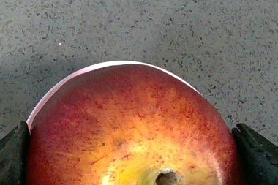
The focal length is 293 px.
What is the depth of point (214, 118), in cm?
9.0
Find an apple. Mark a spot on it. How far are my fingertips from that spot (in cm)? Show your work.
Where the fingertips would meet: pixel (126, 133), depth ≈ 10.2 cm
Apple: pixel (134, 163), depth ≈ 7.8 cm
Forward = object depth − fingertip depth = 7.8 − 10.2 = -2.4 cm
Right of the fingertips ≈ 0.0 cm
Down from the fingertips ≈ 0.3 cm
Total distance = √(forward² + right² + down²) = √((-2.4)² + 0.0² + 0.3²) = 2.4 cm
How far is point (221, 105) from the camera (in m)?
0.22
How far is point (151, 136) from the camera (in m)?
0.08
